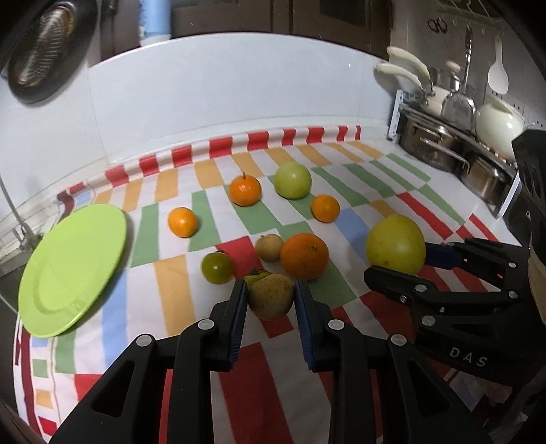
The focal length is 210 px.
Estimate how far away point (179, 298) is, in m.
0.166
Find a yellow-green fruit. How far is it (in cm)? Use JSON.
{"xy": [395, 244], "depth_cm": 12.2}
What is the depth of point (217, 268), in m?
0.168
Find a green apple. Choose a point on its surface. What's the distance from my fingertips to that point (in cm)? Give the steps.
Where the fingertips would meet: at (270, 286), depth ≈ 13.1 cm
Green apple: at (292, 178), depth ≈ 25.2 cm
Forward = object depth − fingertip depth = 25.2 − 13.1 = 12.1 cm
Right of the fingertips ≈ 2.8 cm
Down from the fingertips ≈ -10.2 cm
Straight-line distance = √(forward² + right² + down²) = √(12.1² + 2.8² + (-10.2)²) = 16.1 cm
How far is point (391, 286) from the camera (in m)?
0.114
